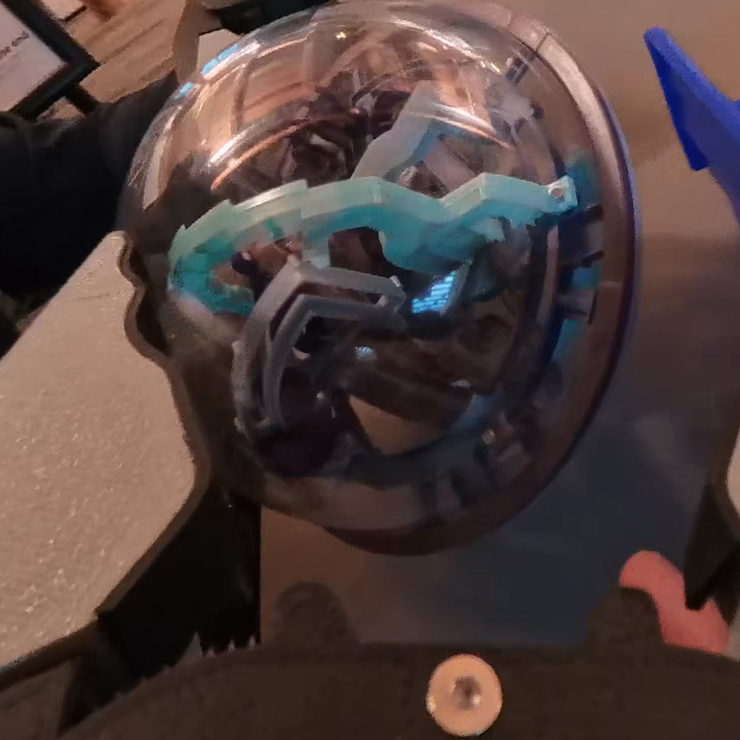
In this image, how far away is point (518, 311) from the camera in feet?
0.43

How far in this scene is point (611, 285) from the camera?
0.427ft

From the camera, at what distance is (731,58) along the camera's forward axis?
0.849 ft

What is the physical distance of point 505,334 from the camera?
13.1 centimetres

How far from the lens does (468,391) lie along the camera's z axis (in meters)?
0.13

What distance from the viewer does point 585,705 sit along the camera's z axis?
5.2 centimetres

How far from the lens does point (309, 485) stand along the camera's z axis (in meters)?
0.15

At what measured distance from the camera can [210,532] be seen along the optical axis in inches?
3.12
